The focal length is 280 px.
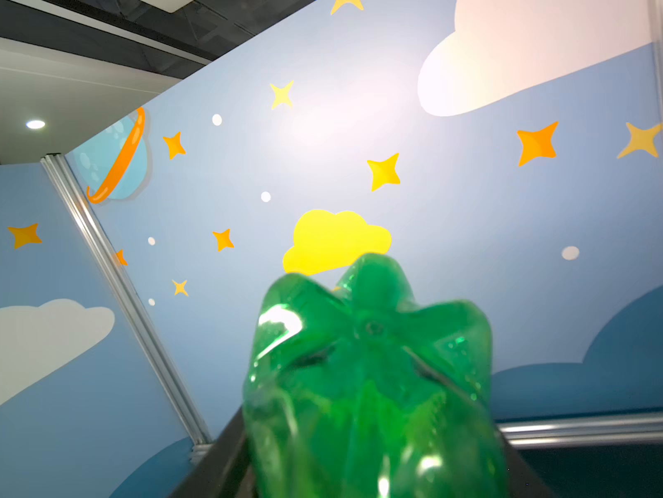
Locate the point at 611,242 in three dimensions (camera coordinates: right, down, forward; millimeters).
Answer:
(448, -9, 419)

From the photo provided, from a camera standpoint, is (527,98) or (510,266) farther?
(510,266)

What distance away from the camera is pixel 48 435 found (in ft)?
2.09

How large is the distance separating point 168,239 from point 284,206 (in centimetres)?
33.0

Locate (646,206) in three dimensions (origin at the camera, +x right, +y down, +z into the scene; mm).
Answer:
(474, -59, 388)

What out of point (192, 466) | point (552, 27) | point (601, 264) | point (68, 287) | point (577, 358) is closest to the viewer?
point (552, 27)

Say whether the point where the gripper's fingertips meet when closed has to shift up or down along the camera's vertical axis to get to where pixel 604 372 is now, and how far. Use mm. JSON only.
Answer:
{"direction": "down", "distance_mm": 167}

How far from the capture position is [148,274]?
2.532ft

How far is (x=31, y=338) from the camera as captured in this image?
0.64 meters

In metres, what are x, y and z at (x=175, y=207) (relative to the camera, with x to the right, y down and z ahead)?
(-0.364, -0.093, 0.673)

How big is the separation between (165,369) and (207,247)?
0.41 m

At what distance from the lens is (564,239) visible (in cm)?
43.9

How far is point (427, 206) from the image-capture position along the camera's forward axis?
0.49m

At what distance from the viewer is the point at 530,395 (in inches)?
22.35

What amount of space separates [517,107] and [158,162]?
28.29 inches

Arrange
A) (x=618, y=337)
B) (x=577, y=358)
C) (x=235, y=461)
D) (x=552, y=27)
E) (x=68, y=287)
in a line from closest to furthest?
(x=235, y=461), (x=552, y=27), (x=618, y=337), (x=577, y=358), (x=68, y=287)

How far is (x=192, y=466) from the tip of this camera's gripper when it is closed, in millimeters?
1030

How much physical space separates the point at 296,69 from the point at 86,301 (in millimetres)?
728

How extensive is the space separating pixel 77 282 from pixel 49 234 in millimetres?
120

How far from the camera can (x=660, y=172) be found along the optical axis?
0.37 meters

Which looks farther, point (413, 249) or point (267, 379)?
point (413, 249)

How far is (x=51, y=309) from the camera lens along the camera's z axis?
0.68 meters

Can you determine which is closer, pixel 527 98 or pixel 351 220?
pixel 527 98

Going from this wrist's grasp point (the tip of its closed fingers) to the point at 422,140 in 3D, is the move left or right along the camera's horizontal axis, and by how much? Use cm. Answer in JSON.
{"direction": "right", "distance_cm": 15.0}

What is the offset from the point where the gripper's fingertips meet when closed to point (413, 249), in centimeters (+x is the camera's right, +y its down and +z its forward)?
(15.5, -4.5, 43.6)

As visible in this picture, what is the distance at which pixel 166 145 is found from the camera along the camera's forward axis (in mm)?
626

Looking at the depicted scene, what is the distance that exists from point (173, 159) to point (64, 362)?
0.49 metres
